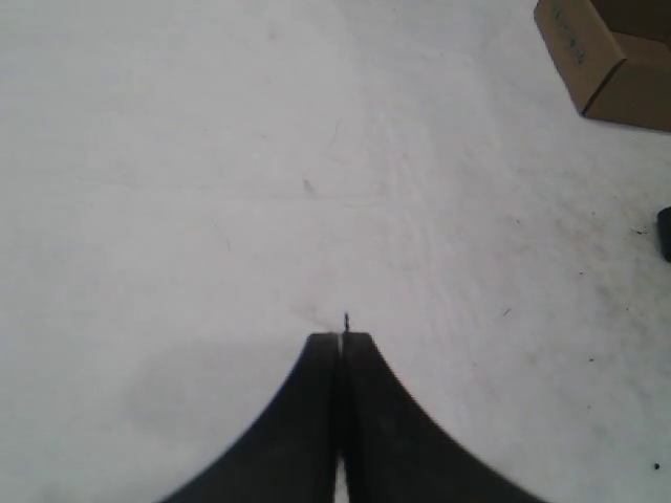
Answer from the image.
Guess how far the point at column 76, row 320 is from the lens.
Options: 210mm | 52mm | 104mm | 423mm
210mm
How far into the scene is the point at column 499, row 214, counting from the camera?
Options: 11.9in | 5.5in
11.9in
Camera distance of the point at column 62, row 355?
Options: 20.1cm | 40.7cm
20.1cm
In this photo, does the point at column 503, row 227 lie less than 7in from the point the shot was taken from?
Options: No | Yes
No
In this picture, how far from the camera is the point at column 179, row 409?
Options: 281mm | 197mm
197mm
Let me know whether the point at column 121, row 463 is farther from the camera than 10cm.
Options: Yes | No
Yes
